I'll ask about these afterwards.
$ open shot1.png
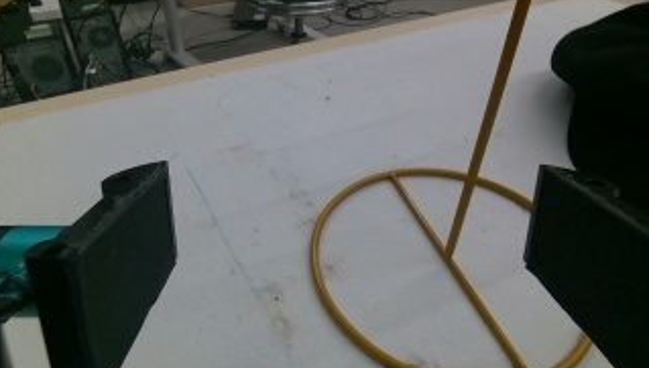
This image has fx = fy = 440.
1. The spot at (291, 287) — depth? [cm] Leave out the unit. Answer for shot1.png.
23.8
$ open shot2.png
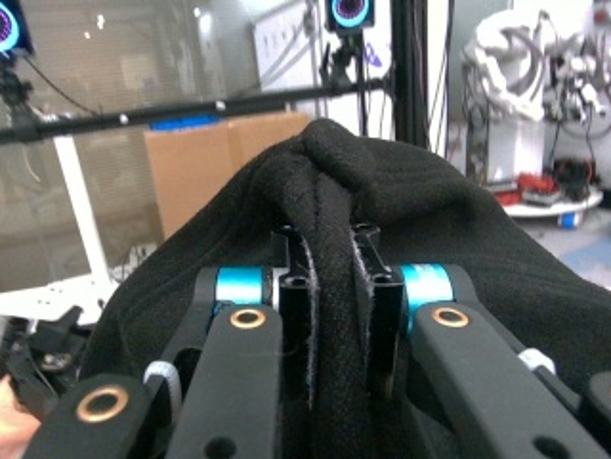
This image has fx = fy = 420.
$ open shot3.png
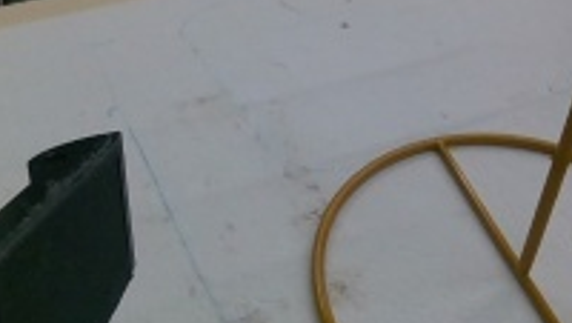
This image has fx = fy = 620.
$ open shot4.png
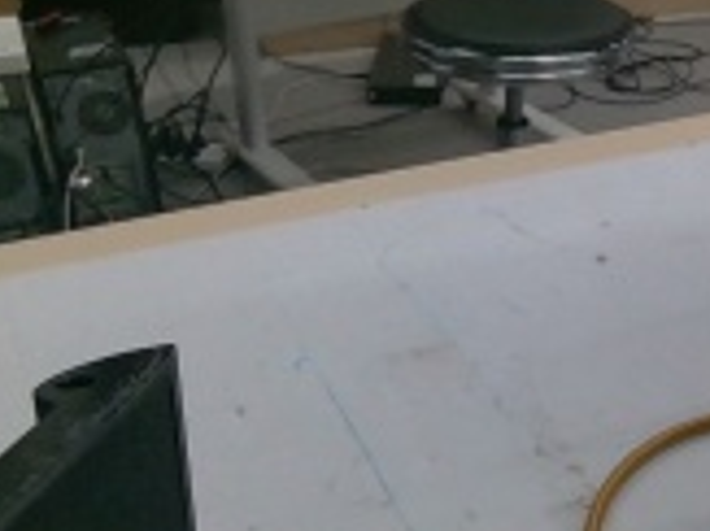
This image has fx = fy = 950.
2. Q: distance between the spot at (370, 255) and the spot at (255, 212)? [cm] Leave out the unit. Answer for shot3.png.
5.1
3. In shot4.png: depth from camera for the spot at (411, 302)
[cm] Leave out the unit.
39.4
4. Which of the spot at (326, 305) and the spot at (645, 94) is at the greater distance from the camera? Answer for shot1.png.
spot at (645, 94)
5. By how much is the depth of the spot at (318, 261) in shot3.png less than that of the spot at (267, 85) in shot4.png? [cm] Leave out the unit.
225.2
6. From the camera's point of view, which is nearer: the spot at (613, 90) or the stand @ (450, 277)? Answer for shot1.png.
stand @ (450, 277)
